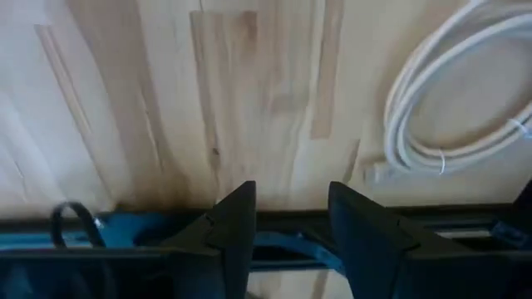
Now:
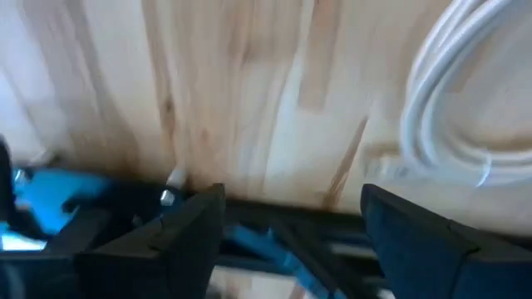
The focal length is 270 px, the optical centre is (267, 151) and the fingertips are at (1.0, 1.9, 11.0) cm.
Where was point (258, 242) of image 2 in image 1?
[289, 242]
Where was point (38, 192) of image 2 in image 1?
[114, 231]
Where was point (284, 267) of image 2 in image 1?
[315, 257]
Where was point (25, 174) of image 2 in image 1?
[102, 221]
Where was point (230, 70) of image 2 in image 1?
[262, 121]
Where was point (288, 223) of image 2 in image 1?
[313, 225]
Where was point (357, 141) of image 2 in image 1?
[354, 157]
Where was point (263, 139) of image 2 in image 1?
[287, 165]
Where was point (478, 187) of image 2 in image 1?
[441, 175]
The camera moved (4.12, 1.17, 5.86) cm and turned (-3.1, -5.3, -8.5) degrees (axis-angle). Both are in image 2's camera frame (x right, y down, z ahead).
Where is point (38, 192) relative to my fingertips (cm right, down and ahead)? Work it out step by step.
Same point in image 1: (114, 231)
Lens distortion: small
With the camera's turn undone = (114, 231) rotated by (3.1, 5.3, 8.5) degrees = (139, 192)
Parallax in x = 139 - 38 = 101 px
Pixels from centre = 139 - 267 = -128 px
Depth = (focal length · move right - pixels from centre · move ahead) / parallax = (270 · 4.12 - (-128) · 5.86) / 101 = (1112.4 - (-750.08)) / 101 = 1862.48 / 101 = 18.4 cm
Right of the camera ≈ -15.9 cm
Down from the camera ≈ 2.8 cm
Offset = (right, down, depth) - fingertips = (-15.9, 2.8, 18.4) - (1.0, 1.9, 11.0) = (-16.9, 0.9, 7.4) cm
Between the fingers? no
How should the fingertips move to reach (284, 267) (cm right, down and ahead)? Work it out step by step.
Same point in image 1: (315, 257)
Lens distortion: small
With the camera's turn undone = (315, 257) rotated by (3.1, 5.3, 8.5) degrees = (325, 250)
Parallax in x = 325 - 284 = 41 px
Pixels from centre = 325 - 267 = 58 px
Depth = (focal length · move right - pixels from centre · move ahead) / parallax = (270 · 4.12 - 58 · 5.86) / 41 = (1112.4 - 339.88) / 41 = 772.52 / 41 = 18.8 cm
Right of the camera = (x - centre x) · depth / focal length = (284 - 267) · 18.8 / 270 = 1.2 cm
Down from the camera = (y - centre y) · depth / focal length = (267 - 151) · 18.8 / 270 = 8.1 cm
Offset = (right, down, depth) - fingertips = (1.2, 8.1, 18.8) - (1.0, 1.9, 11.0) = (0.2, 6.2, 7.8) cm
Between the fingers? no
